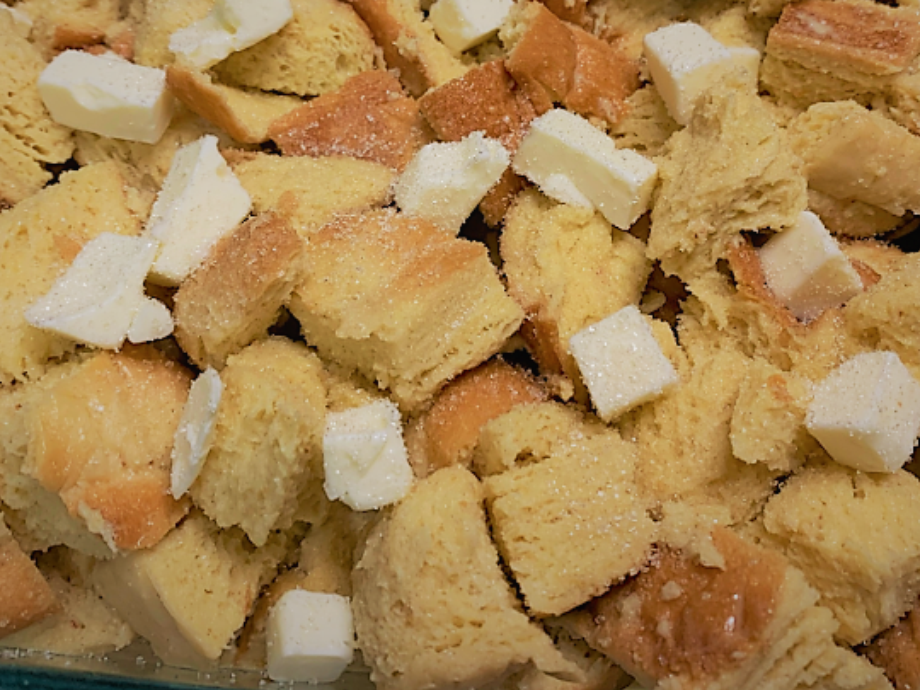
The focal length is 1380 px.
Roughly how long would you say the white butter cube at pixel (x=195, y=210) is?
about 33 mm
Jaw opening for the white butter cube at pixel (x=195, y=210)?
about 18 mm
Tell me the distance between the camera and the cubed bread piece at pixel (x=440, y=598).
about 254 mm
